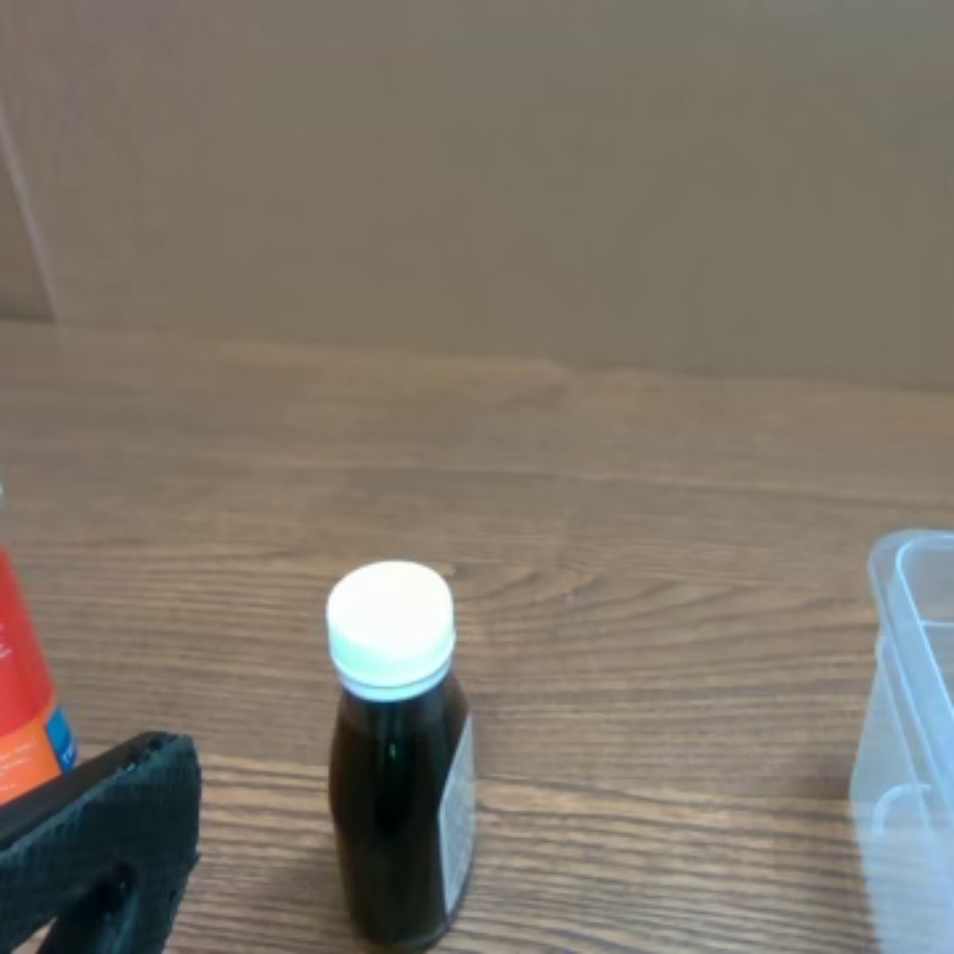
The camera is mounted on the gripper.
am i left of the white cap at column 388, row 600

Nope

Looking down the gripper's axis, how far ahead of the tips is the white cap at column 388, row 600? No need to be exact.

0.10 meters

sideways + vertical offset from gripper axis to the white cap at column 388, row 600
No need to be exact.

Left 0.05 meters and down 0.05 meters

